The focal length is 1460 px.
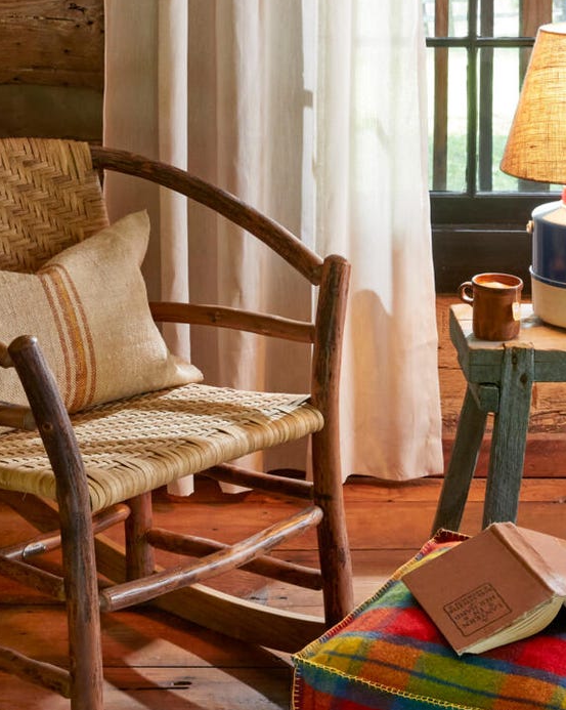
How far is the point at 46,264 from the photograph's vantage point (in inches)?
88.9

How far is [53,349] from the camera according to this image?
2.16 meters

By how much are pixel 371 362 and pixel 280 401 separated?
78 cm

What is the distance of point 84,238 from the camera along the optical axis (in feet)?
8.04

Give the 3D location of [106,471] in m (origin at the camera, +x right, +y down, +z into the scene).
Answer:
(-0.23, 0.15, 1.93)

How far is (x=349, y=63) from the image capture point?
2864mm

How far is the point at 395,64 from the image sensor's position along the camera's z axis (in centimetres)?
287

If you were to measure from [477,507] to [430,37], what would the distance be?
990 mm

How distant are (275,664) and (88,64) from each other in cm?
132

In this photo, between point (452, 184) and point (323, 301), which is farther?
point (452, 184)

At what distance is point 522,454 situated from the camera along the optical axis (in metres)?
2.25

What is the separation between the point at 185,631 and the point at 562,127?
102 cm

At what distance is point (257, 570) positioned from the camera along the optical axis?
2.36m

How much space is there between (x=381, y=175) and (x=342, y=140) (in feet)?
0.37

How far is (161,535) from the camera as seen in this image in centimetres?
243

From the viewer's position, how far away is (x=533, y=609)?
4.93 feet

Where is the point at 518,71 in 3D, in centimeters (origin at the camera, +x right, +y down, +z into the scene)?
(49, -59, 310)

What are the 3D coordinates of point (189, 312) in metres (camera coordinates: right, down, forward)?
(-0.15, -0.07, 2.39)

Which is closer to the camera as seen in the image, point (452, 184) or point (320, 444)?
point (320, 444)

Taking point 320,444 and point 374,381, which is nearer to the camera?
point 320,444

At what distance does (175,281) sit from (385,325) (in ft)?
1.44
